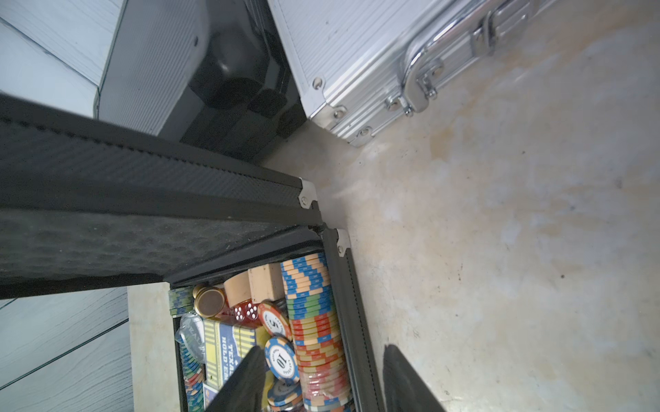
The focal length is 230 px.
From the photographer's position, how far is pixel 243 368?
7.7 cm

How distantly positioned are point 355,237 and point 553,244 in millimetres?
116

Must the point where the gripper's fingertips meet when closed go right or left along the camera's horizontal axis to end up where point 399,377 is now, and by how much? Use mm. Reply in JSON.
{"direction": "right", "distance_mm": 23}

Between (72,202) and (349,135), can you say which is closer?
(72,202)

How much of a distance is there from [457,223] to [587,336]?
0.075m

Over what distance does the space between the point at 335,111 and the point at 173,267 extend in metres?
0.203

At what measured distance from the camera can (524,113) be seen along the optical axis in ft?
0.412

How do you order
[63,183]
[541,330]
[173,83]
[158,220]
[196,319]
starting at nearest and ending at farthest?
[63,183] → [158,220] → [541,330] → [173,83] → [196,319]

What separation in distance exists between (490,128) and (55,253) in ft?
0.806

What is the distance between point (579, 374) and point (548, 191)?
86mm

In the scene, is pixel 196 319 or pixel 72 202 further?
pixel 196 319

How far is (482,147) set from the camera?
0.450 feet

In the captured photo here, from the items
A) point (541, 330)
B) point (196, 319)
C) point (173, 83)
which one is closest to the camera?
point (541, 330)

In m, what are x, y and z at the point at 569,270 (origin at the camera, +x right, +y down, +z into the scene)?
(0.122, 0.026, 0.115)

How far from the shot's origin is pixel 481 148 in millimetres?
137

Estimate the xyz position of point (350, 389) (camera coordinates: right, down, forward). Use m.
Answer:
(0.016, 0.109, 0.153)

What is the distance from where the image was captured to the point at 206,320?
23.8 centimetres

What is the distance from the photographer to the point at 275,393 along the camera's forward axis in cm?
17.1

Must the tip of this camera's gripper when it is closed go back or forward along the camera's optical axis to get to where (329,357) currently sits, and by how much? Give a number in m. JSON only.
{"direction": "forward", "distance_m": 0.057}

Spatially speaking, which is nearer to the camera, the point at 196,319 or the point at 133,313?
the point at 196,319

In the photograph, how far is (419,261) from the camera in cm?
15.9

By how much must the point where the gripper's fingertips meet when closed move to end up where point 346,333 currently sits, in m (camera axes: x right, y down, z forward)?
(0.013, 0.021, 0.054)

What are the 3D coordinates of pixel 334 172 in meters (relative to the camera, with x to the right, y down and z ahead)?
(0.008, -0.033, 0.202)

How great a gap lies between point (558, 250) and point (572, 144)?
0.164 ft

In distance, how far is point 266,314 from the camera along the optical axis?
0.183 m

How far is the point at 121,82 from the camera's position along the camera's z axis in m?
0.261

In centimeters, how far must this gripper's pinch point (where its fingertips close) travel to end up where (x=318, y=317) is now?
6.2
